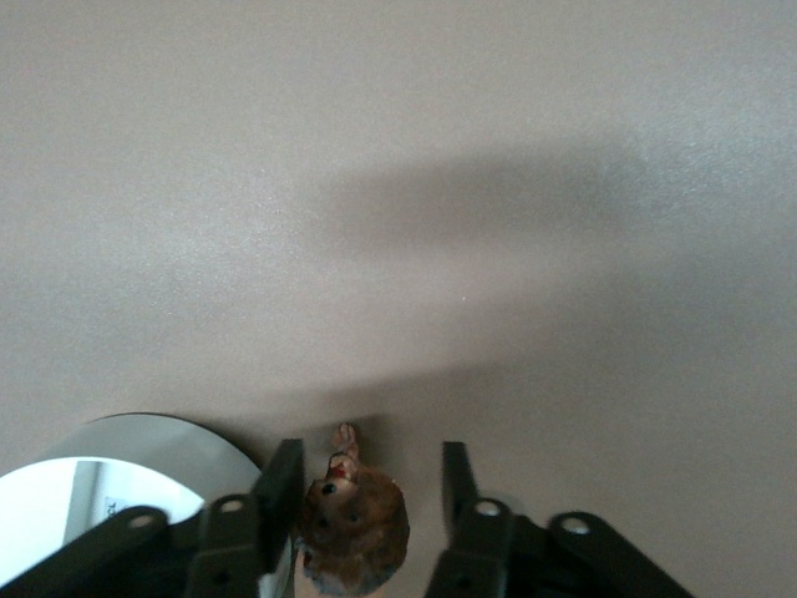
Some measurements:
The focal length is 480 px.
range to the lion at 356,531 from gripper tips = 2.9 cm
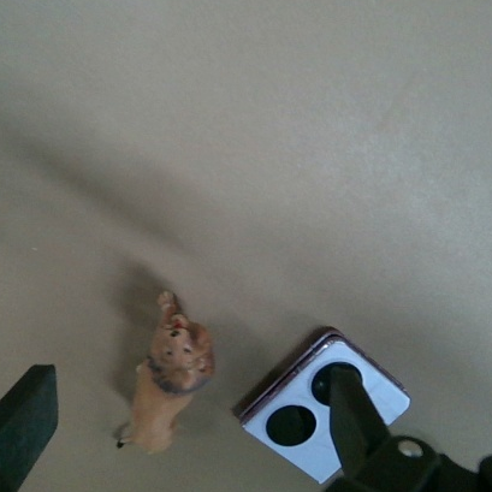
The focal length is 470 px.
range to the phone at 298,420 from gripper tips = 13.9 cm
